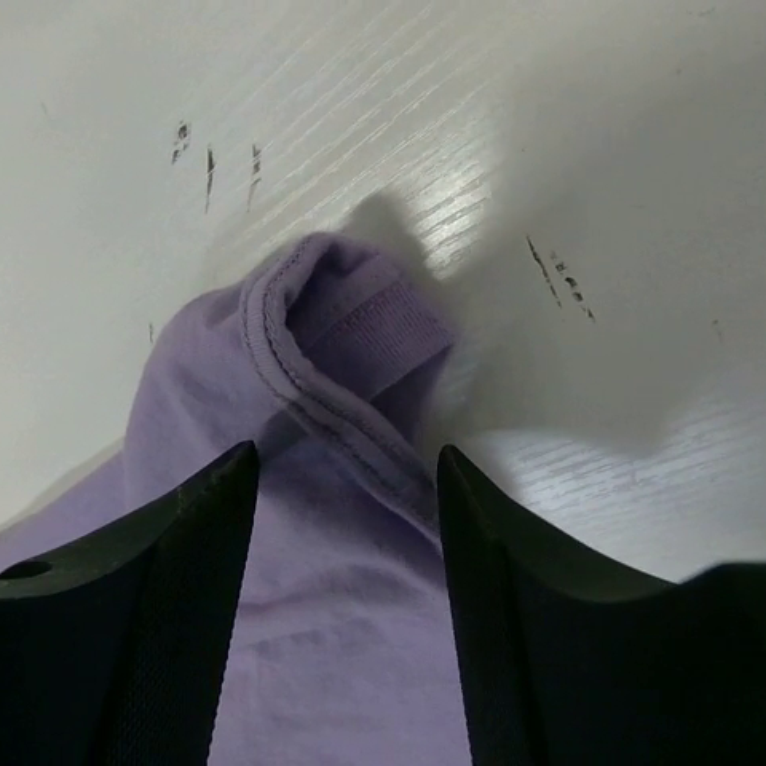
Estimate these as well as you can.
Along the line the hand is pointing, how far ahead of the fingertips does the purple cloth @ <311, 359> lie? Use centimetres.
Something like 1.3 cm.

